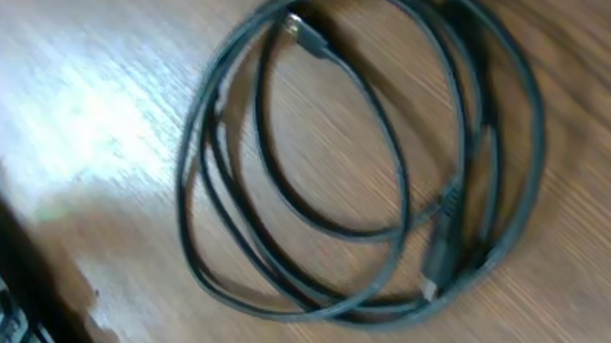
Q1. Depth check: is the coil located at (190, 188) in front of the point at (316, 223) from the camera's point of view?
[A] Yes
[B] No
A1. B

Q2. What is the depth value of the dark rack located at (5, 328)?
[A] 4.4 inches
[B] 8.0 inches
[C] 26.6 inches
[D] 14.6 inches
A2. D

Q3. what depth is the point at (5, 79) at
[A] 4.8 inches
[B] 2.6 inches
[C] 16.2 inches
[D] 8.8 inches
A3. C

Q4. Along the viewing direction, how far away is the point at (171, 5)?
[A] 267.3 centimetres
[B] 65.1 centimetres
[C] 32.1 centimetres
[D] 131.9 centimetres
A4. C

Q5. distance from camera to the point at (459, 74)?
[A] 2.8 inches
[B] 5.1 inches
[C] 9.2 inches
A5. C

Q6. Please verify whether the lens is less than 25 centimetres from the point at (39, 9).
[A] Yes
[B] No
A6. B

